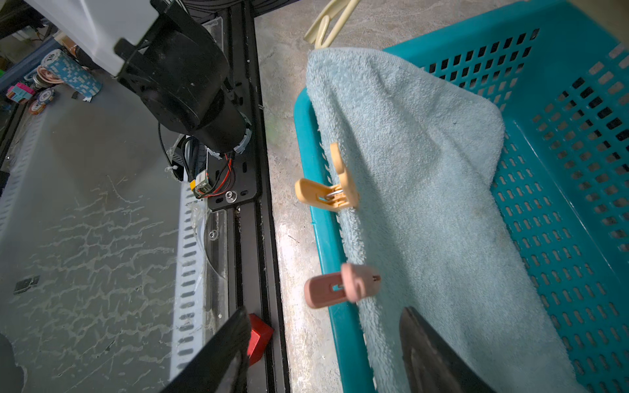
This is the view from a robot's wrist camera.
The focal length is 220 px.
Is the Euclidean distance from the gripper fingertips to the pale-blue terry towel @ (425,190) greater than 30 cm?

no

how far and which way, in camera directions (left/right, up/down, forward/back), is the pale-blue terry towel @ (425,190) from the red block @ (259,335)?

14.8 cm right, 12.6 cm up and 1.5 cm back

